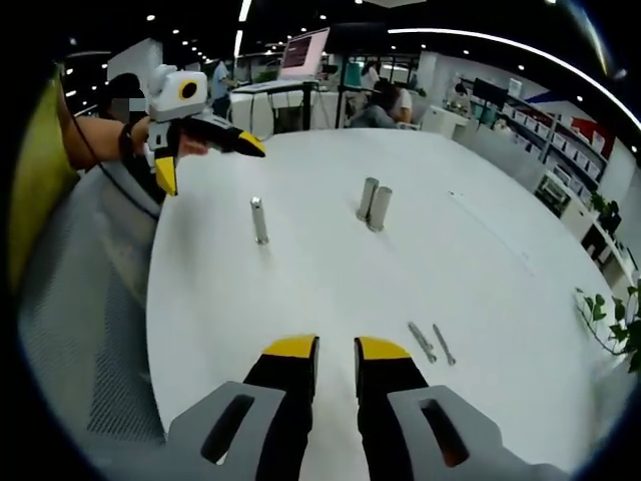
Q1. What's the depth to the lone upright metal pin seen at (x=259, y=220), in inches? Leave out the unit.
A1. 9.6

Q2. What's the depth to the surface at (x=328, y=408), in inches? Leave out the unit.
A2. 5.5

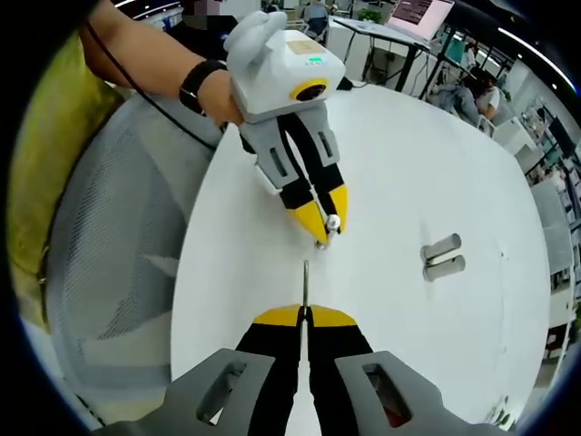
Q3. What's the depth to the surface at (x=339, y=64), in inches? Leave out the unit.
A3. 3.6

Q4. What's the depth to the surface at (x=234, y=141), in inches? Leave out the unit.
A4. 11.6

